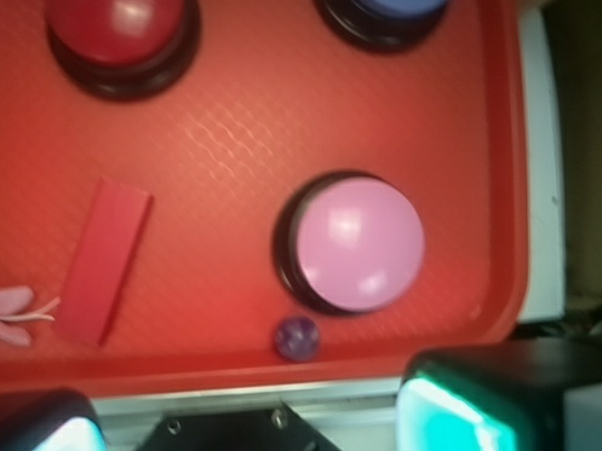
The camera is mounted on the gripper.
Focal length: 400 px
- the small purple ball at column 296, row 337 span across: 0.025 meters
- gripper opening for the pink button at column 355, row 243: 0.072 meters
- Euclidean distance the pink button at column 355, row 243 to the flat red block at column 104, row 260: 0.135 meters
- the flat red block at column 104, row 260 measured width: 0.030 meters
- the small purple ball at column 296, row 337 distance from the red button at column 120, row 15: 0.189 meters
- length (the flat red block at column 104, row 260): 0.091 meters
